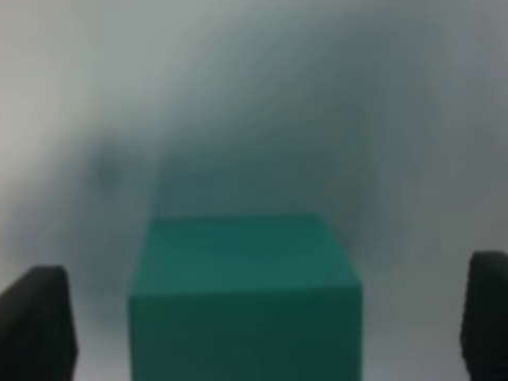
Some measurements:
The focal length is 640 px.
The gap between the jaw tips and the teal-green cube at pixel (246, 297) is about 1.6 cm.
